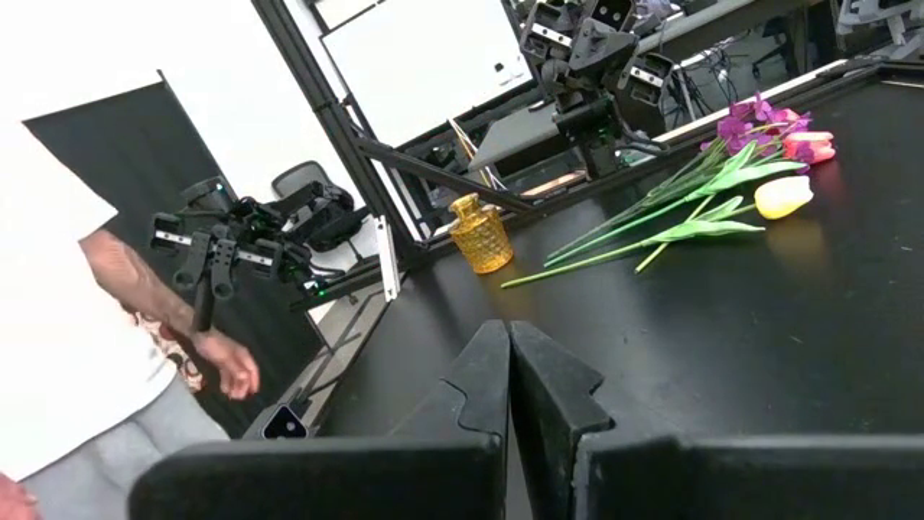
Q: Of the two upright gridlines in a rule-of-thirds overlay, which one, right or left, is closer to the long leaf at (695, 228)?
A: right
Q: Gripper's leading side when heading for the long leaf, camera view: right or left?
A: right
